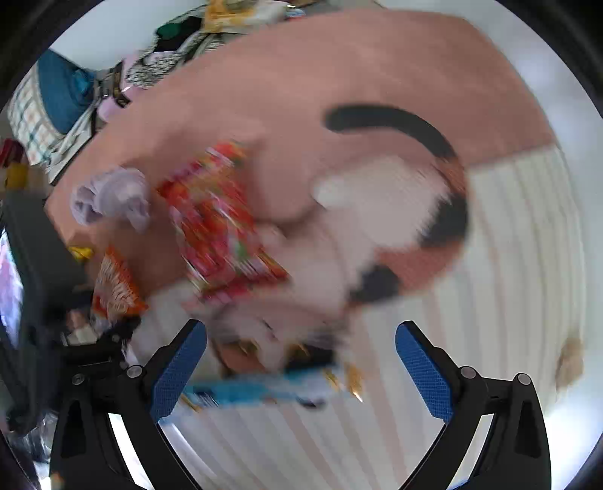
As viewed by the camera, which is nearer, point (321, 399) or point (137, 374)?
point (137, 374)

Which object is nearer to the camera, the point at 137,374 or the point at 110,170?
the point at 137,374

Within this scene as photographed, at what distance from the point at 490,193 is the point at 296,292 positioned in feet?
0.61

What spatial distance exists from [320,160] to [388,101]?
0.08 meters

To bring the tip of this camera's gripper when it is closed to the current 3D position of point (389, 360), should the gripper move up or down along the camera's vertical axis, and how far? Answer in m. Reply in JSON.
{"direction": "down", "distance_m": 0.046}

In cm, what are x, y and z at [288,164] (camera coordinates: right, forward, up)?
(-0.8, 16.4, 6.8)

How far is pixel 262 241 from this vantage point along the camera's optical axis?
168 mm

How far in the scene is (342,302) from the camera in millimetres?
163

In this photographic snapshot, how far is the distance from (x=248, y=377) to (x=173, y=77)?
0.32 metres

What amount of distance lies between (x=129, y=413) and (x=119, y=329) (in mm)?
144

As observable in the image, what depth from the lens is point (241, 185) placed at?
16.7 centimetres

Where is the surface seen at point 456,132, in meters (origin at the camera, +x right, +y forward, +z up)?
(0.138, 0.147, 0.107)

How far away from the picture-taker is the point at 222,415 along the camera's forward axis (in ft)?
0.58

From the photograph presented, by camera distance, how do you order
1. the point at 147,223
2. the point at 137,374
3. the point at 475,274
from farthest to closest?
the point at 147,223
the point at 475,274
the point at 137,374

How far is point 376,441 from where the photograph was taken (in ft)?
0.53

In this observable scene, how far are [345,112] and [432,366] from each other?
0.588ft

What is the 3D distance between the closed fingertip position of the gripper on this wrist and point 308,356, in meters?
0.06

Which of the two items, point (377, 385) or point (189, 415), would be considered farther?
point (189, 415)

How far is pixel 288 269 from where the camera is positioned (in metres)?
0.17

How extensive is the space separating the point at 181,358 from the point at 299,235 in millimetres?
113

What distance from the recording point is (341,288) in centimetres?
16.3

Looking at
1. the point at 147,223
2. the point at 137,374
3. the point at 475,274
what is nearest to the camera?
the point at 137,374

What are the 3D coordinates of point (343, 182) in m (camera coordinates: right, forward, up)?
(0.031, 0.160, 0.053)

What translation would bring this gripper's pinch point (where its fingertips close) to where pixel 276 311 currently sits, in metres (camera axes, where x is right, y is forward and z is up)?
(-0.018, 0.039, -0.005)

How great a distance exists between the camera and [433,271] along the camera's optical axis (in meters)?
0.15

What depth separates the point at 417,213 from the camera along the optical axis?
15.5 cm

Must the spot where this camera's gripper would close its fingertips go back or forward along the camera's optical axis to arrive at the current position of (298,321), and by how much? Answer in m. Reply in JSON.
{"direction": "forward", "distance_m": 0.038}
